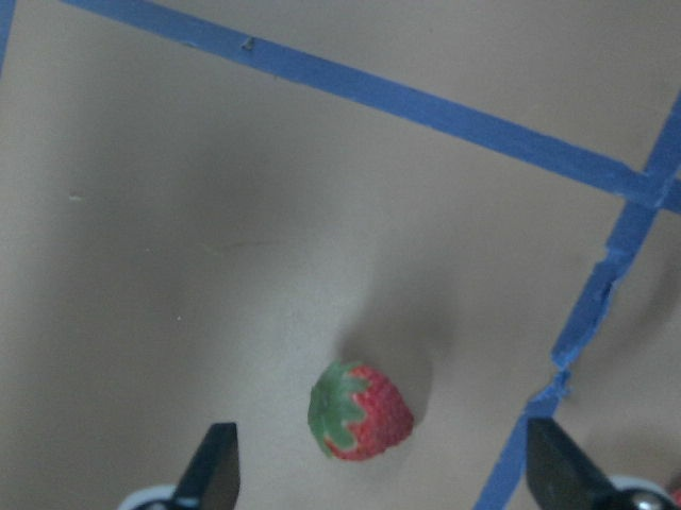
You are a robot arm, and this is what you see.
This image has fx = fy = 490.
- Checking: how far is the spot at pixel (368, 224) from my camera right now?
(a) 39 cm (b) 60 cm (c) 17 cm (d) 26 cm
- (c) 17 cm
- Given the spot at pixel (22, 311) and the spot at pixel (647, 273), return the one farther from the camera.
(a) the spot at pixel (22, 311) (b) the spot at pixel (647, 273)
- (a) the spot at pixel (22, 311)
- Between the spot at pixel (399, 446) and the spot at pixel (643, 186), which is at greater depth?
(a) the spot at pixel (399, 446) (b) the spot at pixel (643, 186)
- (a) the spot at pixel (399, 446)
